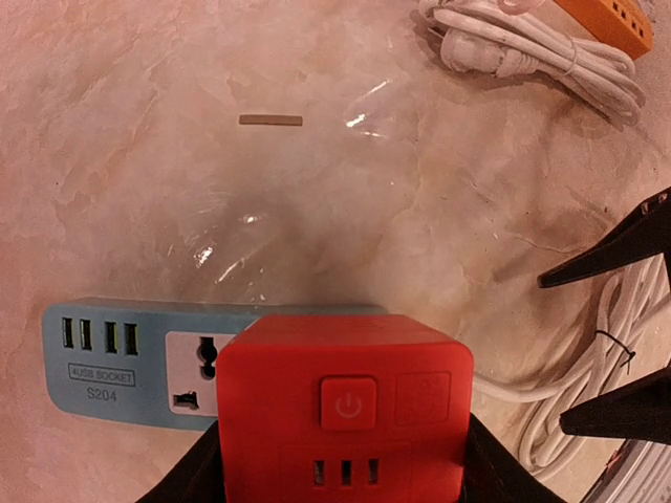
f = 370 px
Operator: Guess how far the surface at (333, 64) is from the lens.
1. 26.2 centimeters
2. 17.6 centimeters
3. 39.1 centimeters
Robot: 2.
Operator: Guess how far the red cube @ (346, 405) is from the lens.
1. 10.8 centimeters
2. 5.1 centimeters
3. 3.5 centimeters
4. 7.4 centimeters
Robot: 4.
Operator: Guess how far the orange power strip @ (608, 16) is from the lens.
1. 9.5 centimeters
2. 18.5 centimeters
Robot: 2.
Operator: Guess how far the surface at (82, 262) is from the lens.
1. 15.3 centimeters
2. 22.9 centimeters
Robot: 1.
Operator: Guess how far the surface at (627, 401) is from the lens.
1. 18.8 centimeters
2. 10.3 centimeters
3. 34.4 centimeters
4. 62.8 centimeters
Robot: 2.
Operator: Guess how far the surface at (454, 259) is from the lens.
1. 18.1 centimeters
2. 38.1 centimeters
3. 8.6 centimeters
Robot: 1.
